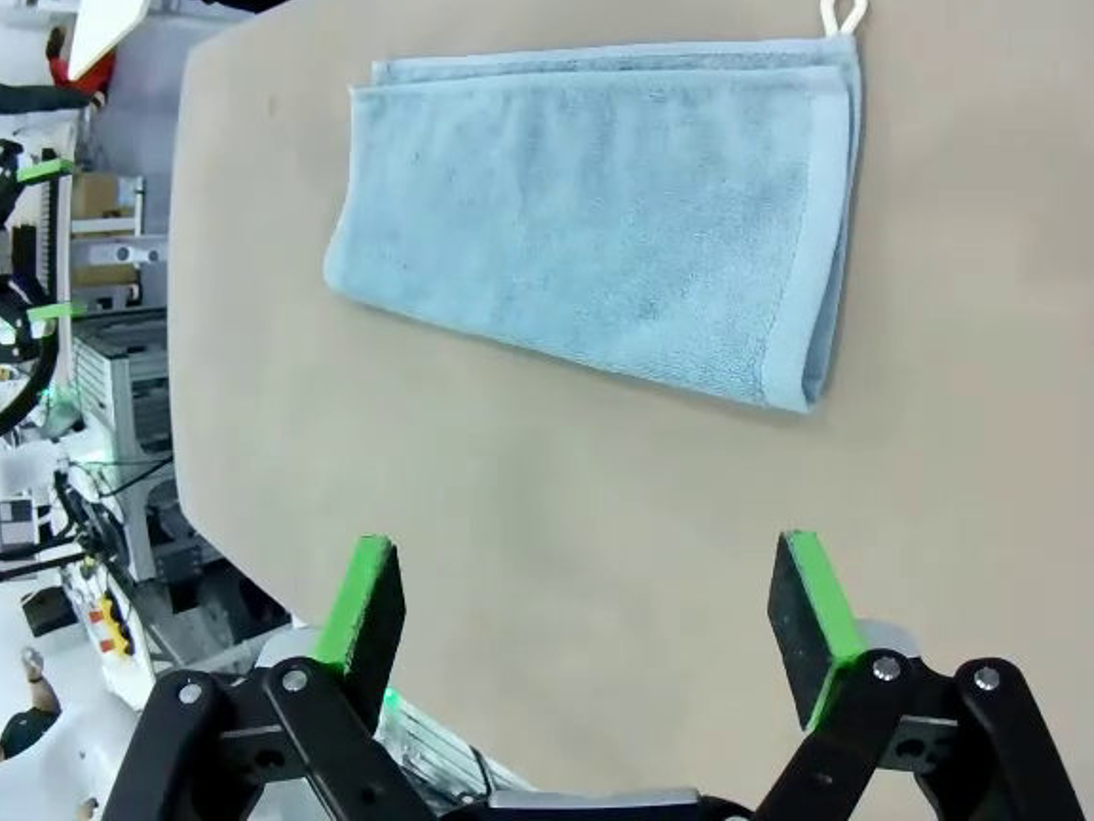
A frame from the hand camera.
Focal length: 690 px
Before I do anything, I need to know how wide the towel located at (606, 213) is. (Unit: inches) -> About 7.0 inches across.
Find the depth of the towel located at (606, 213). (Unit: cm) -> 36.0 centimeters.
